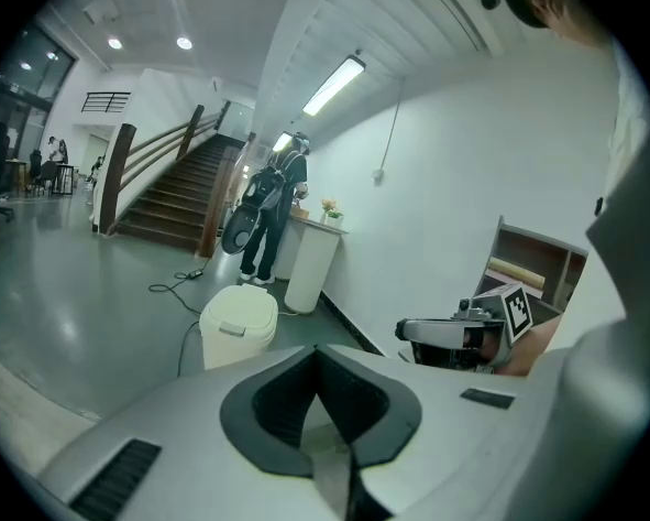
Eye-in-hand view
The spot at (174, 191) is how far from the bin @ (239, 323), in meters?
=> about 3.05 m
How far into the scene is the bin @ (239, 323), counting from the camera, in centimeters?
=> about 41 cm
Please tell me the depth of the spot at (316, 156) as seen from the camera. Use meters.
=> about 2.93 m
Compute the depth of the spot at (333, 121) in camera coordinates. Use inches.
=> about 100 in
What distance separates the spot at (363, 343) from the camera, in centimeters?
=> about 117 cm
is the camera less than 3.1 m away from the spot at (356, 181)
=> yep
